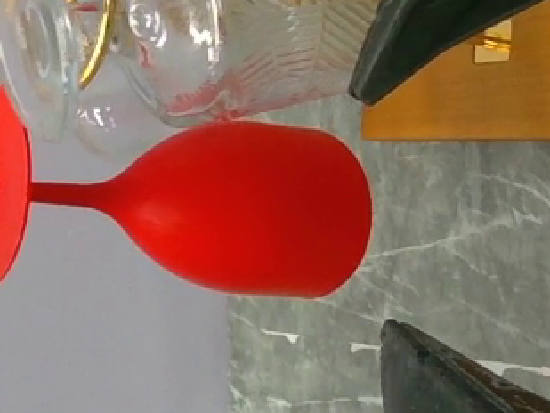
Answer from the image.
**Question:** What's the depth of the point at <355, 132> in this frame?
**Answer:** around 0.609 m

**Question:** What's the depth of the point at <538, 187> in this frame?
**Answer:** around 0.490 m

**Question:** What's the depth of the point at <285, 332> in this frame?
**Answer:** around 0.661 m

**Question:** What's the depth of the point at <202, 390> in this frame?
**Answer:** around 0.711 m

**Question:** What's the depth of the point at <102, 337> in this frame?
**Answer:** around 0.652 m

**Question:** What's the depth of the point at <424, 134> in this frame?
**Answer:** around 0.532 m

